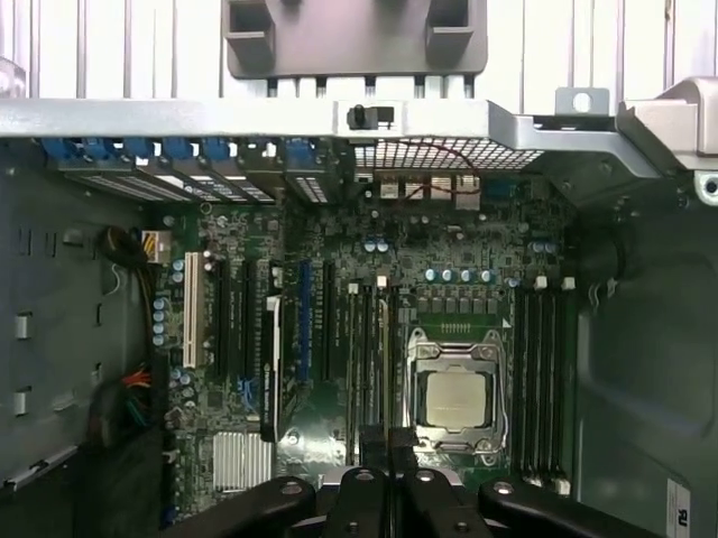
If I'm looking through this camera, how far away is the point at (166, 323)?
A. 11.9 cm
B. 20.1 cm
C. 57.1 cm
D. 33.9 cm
D

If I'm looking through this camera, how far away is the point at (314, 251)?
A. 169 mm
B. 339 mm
B

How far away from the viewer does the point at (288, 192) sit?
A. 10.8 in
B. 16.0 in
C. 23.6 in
A

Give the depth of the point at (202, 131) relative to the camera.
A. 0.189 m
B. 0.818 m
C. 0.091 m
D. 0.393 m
A

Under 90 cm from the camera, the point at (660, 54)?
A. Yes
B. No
A

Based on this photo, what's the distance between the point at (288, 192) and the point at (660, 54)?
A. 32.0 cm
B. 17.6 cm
A

